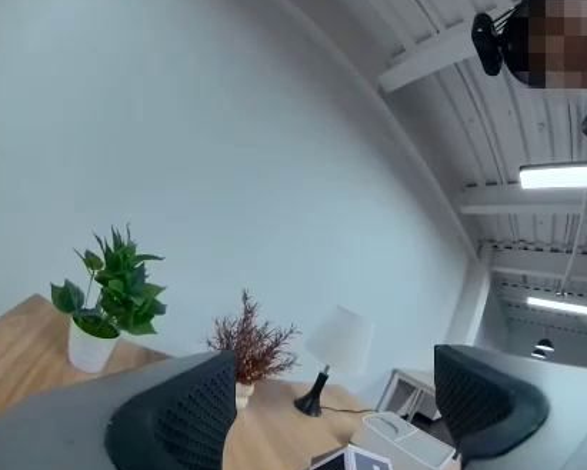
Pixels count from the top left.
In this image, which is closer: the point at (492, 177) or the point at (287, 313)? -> The point at (287, 313), I think.
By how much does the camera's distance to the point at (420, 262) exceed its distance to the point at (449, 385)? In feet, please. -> Something like 6.0 feet.
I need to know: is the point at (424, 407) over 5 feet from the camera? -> yes
